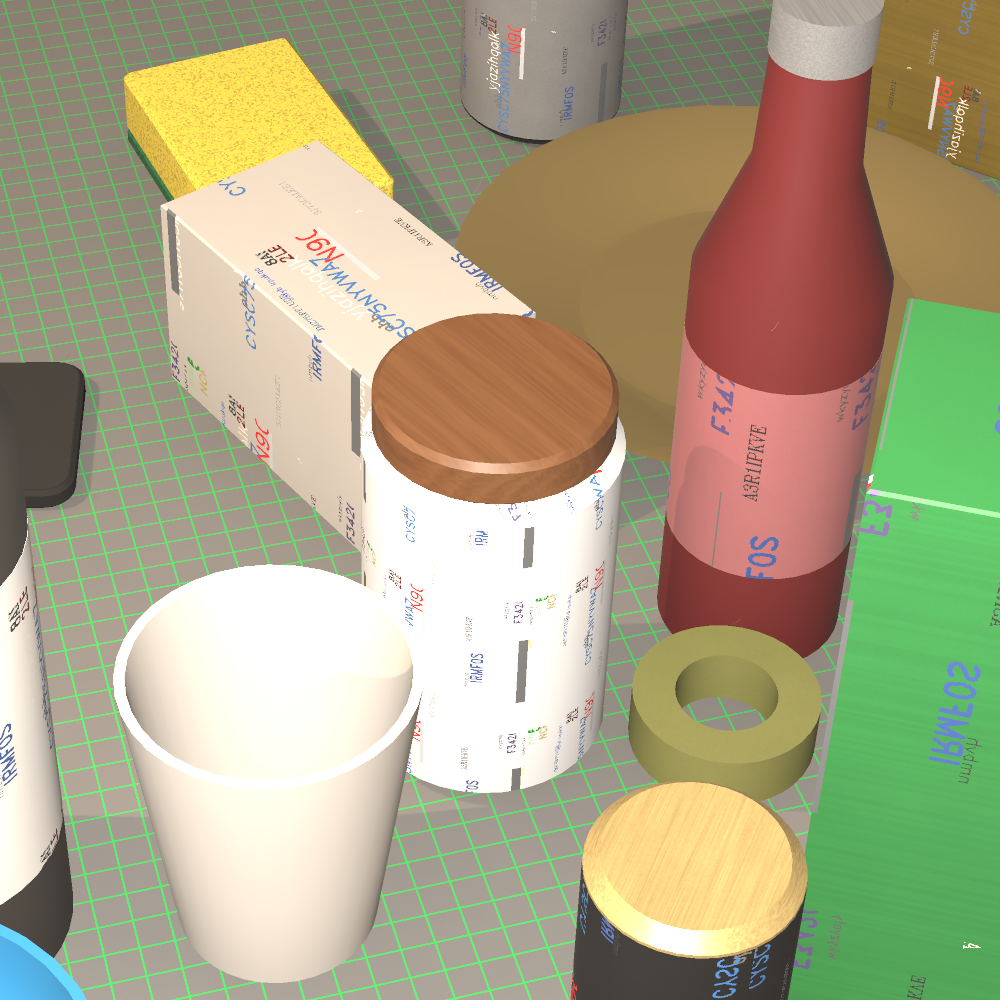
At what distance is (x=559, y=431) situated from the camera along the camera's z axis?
2.367ft

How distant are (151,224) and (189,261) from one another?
0.412 ft

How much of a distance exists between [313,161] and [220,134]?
0.332ft

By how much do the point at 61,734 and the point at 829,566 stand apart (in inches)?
9.68

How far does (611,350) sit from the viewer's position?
956 mm

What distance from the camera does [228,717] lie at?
0.756 m

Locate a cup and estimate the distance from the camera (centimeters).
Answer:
[272, 714], 76.0 centimeters

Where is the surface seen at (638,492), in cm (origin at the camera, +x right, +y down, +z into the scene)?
(4.8, -0.3, 90.6)

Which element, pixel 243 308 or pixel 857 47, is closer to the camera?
pixel 857 47

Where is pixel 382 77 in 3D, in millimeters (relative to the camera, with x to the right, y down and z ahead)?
(-49, -176, 1091)

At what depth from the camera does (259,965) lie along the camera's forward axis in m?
0.739

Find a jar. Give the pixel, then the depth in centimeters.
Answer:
(496,540), 72.3 centimeters

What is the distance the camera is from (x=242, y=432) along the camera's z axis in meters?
0.914

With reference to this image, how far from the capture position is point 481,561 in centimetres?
72.9

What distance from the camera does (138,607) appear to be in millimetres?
856

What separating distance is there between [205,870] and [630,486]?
10.14 inches

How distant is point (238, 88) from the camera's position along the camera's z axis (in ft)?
3.363

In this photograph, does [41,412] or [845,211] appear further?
[41,412]

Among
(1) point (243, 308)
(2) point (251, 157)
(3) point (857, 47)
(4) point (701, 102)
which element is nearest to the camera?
(3) point (857, 47)
